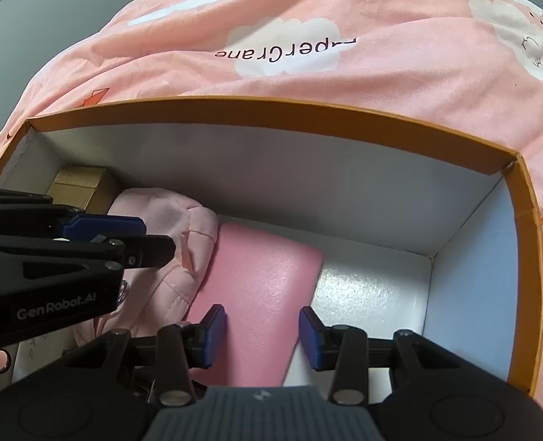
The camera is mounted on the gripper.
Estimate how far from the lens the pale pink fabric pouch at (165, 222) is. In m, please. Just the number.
0.157

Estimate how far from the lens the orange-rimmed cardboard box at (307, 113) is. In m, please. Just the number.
0.106

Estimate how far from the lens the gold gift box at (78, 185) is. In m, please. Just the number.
0.179

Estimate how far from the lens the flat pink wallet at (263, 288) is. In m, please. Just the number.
0.168

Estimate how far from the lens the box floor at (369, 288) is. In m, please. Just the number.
0.173

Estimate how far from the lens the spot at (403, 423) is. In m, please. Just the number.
0.044

